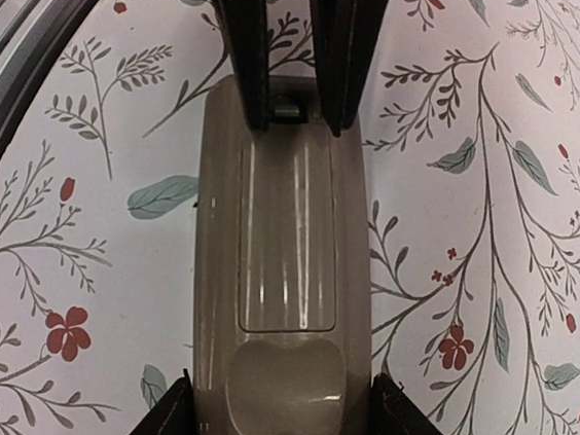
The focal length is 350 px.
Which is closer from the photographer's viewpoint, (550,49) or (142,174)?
(142,174)

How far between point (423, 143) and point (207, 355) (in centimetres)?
10.5

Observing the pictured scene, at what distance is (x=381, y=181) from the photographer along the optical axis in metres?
0.12

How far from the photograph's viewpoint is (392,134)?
125 mm

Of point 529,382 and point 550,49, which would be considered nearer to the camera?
point 529,382

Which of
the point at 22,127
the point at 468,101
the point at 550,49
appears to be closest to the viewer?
the point at 22,127

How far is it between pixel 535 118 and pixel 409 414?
5.88 inches

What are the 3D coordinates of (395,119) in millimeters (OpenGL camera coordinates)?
(40, 37, -127)

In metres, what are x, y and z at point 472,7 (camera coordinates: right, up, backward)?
(0.103, 0.116, -0.154)

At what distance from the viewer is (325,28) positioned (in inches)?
3.29

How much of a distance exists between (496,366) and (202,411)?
0.10m

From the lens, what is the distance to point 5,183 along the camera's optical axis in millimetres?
102

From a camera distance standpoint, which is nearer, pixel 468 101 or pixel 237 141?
pixel 237 141

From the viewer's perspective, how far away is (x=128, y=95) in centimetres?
11.6

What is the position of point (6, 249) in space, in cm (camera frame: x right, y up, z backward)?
(-10.1, -1.2, -9.7)

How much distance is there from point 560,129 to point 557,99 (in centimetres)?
2.1

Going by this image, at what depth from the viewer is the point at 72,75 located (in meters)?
0.12

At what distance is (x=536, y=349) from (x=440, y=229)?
2.67 inches

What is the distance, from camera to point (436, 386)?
105 millimetres

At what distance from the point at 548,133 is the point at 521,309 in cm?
8.9

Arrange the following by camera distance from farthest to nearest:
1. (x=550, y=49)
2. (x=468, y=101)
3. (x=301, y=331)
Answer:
(x=550, y=49), (x=468, y=101), (x=301, y=331)

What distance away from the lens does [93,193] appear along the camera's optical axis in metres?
0.11

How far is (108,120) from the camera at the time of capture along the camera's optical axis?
113mm
